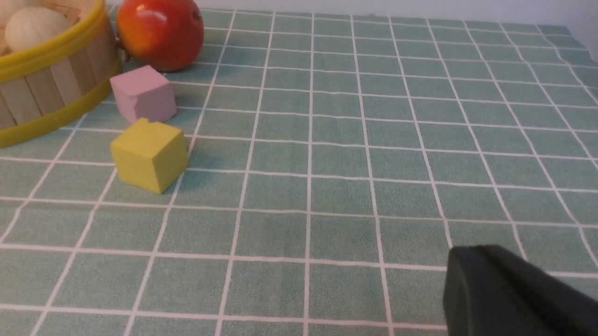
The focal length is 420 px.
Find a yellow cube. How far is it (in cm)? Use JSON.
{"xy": [148, 150], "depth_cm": 29.0}
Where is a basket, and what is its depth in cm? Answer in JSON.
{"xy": [54, 75], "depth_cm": 33.3}
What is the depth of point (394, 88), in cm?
42.9
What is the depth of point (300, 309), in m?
0.248
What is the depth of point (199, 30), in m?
0.405
